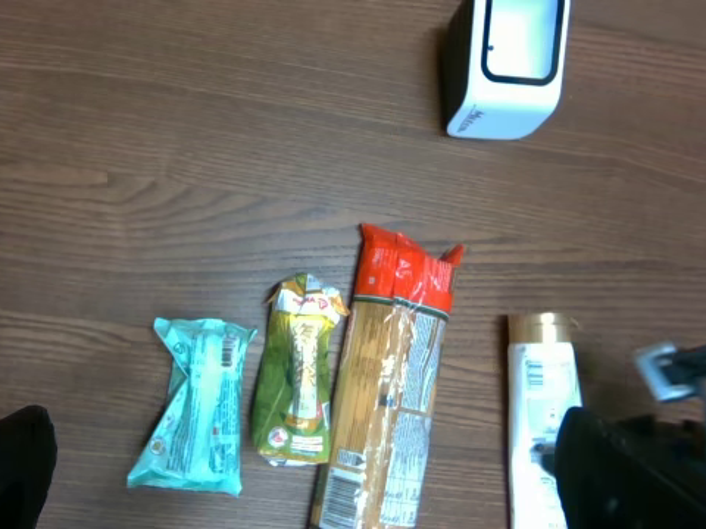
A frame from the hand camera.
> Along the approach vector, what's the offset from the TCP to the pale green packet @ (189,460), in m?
Around 0.172 m to go.
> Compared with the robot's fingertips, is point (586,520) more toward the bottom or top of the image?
Point (586,520) is nearer the bottom of the image than the robot's fingertips.
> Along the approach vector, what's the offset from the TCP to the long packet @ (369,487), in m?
Around 0.172 m to go.
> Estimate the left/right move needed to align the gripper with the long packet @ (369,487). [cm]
5.3 cm right, roughly.
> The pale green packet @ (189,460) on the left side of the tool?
yes
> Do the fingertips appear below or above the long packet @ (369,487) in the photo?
In the photo, the fingertips are above the long packet @ (369,487).
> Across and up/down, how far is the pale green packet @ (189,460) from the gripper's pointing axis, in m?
Shift 0.077 m left and 0.201 m down.
